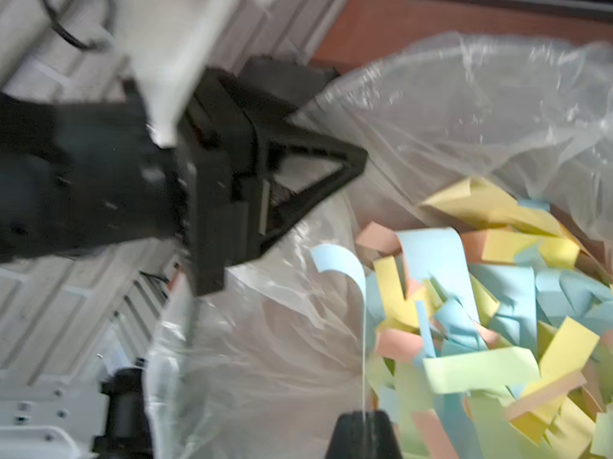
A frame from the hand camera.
[request] Which is farther from the spot the photo was taken from, the spot at (14, 352) or the spot at (455, 200)?
[reply] The spot at (14, 352) is farther.
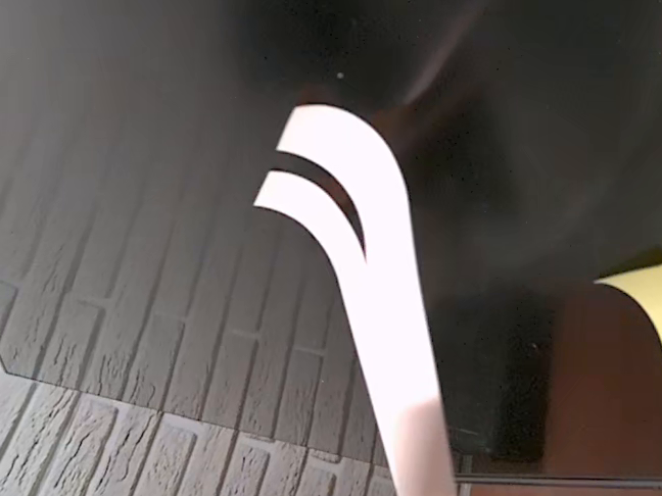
[request] Which is farther from the spot the photo was taken from, the spot at (408, 444) or the spot at (255, 454)?
[reply] The spot at (255, 454) is farther.
